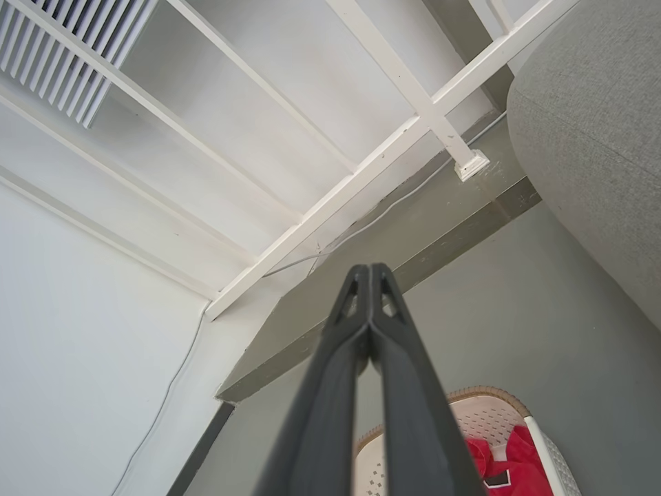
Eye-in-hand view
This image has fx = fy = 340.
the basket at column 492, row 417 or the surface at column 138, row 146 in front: basket at column 492, row 417
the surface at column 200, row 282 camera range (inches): 39.7
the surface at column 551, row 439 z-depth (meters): 0.408
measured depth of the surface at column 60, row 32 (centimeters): 62.0
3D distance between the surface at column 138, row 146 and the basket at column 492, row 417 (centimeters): 105.9
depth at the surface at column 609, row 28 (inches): 10.2
